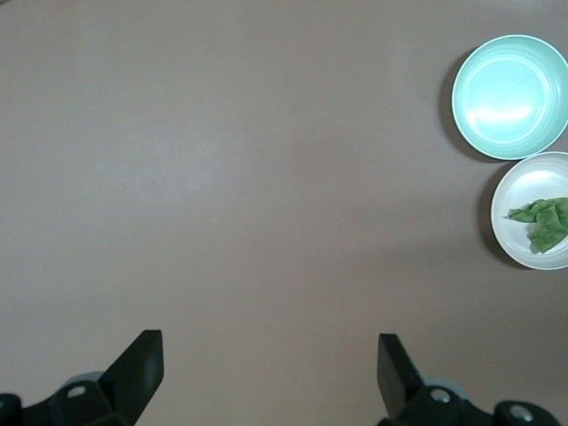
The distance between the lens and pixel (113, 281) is 655 mm.
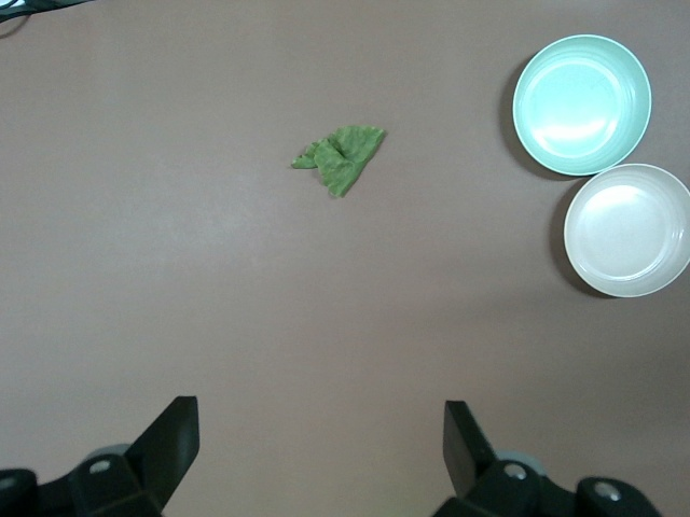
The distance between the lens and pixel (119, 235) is 654 mm.
